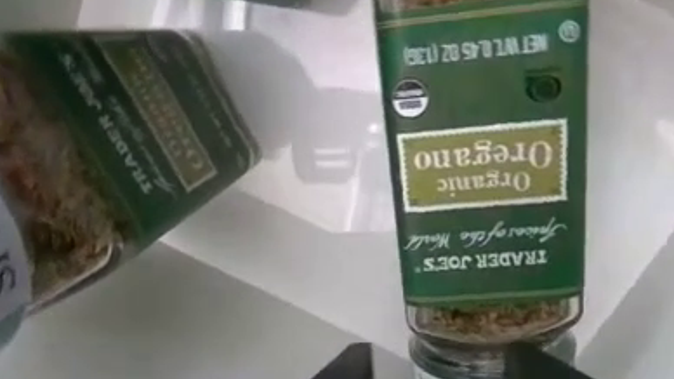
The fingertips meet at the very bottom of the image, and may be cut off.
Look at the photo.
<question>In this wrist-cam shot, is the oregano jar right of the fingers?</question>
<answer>Yep</answer>
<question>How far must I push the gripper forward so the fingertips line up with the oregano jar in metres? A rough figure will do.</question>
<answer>0.02 meters</answer>
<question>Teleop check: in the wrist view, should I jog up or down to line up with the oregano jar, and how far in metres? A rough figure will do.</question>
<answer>Up 0.04 meters</answer>
